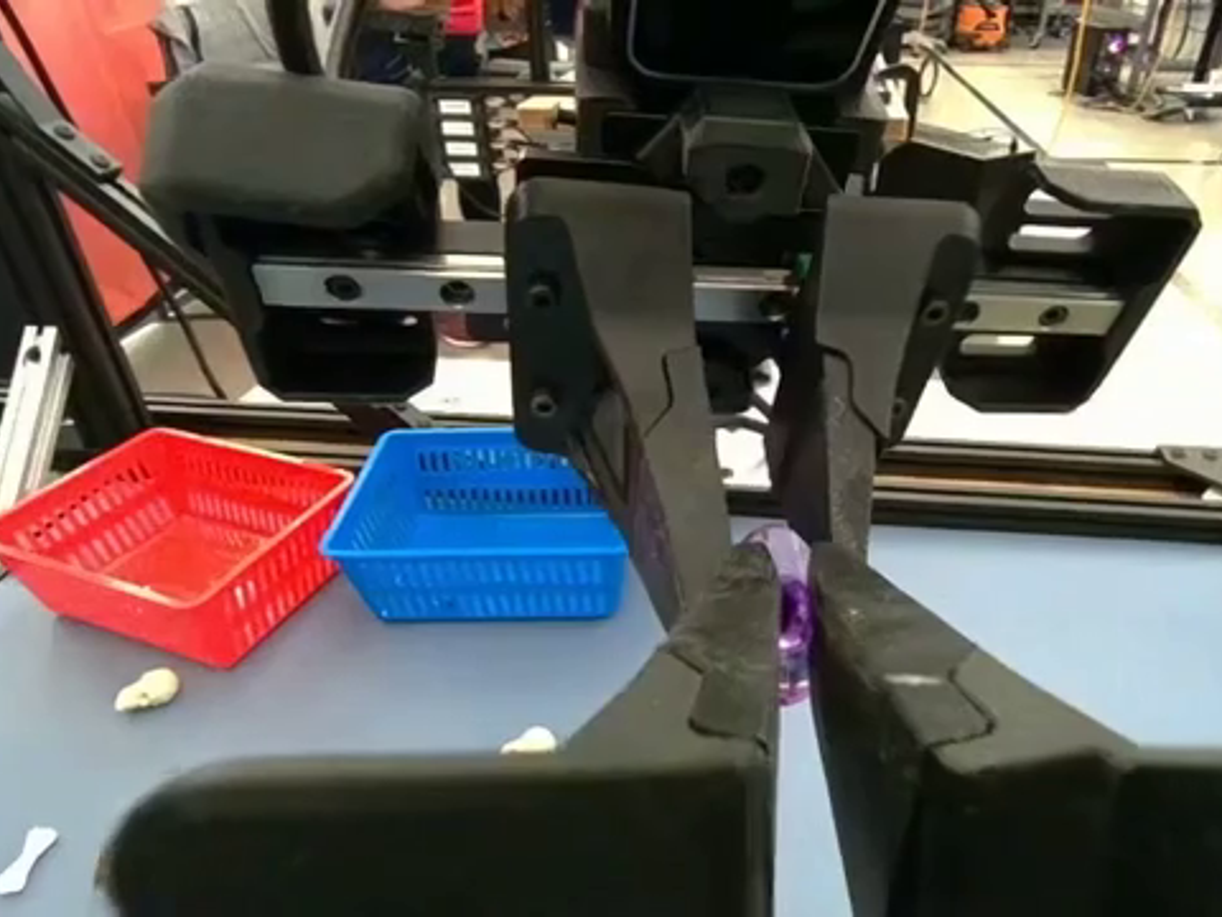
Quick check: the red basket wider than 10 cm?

Yes.

